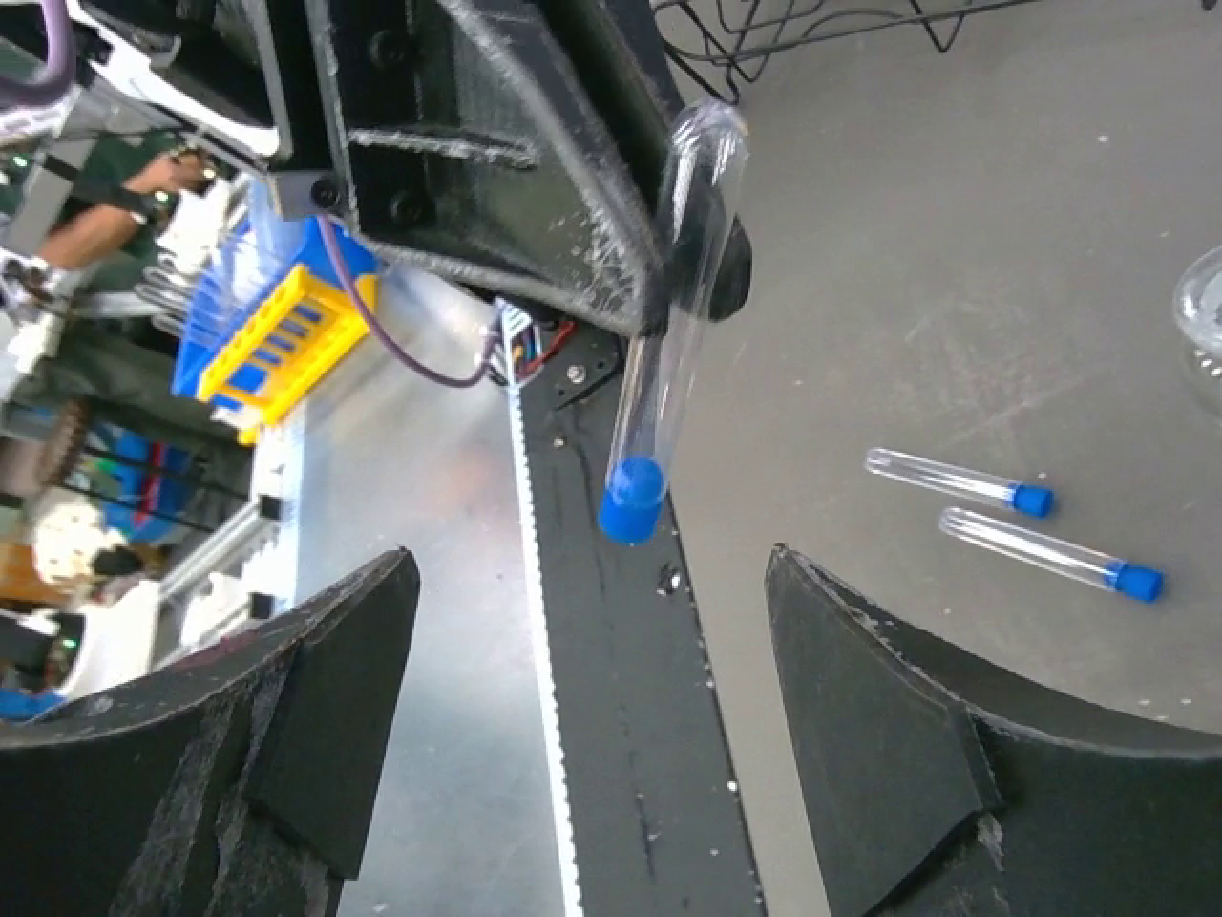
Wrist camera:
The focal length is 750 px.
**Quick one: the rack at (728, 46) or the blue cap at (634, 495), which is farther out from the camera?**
The farther one is the rack.

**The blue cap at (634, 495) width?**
12 mm wide.

